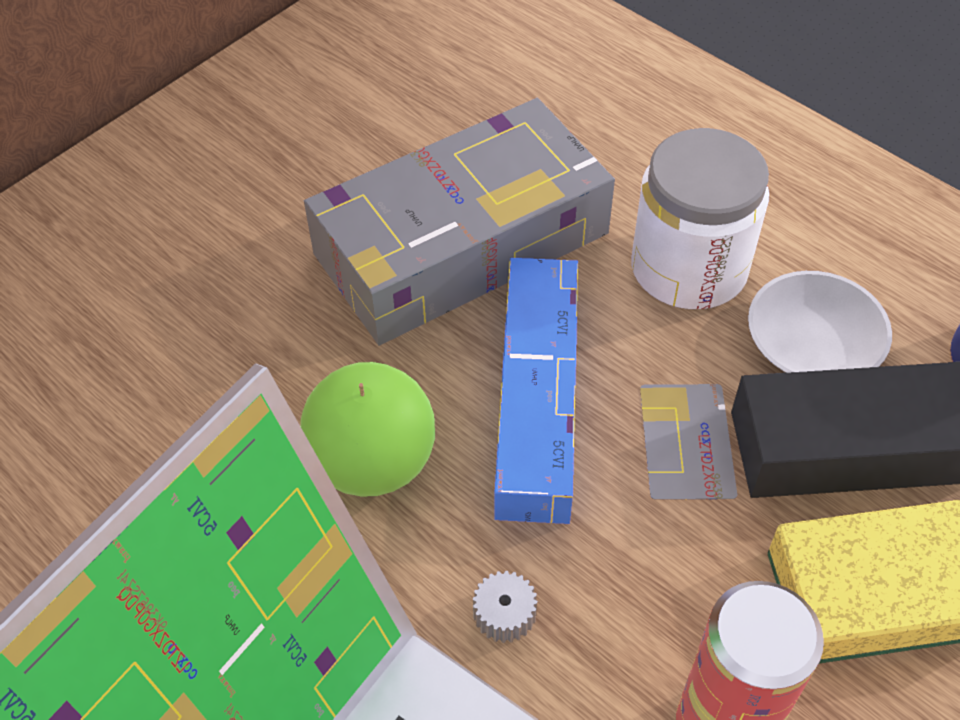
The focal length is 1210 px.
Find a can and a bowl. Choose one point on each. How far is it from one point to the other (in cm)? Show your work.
Can: pixel (753, 655), depth ≈ 55.4 cm
Bowl: pixel (819, 323), depth ≈ 82.7 cm
Gap across the image ≈ 19.2 cm
Depth gap = 82.7 − 55.4 = 27.3 cm
Distance = √(gap across the image² + depth gap²) = √(19.2² + 27.3²) = 33.4 cm
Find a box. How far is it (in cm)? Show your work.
Location: (458, 217)
Edges: (331, 278), (588, 151)
Apparent size = √((588 − 331)² + (278 − 151)²) = 287 px
Real size ≈ 20.0 cm
Distance = focal length × real size / apparent size = 1210 × 20.0 / 287 = 84.3 cm
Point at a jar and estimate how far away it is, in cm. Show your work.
Location: (699, 218)
Edges: (674, 305), (721, 130)
Apparent size = √((721 − 674)² + (305 − 130)²) = 181 px
Real size ≈ 12.0 cm
Distance = focal length × real size / apparent size = 1210 × 12.0 / 181 = 80.2 cm
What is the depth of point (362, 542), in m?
0.64
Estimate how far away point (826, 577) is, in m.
0.68
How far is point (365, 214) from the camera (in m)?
0.82
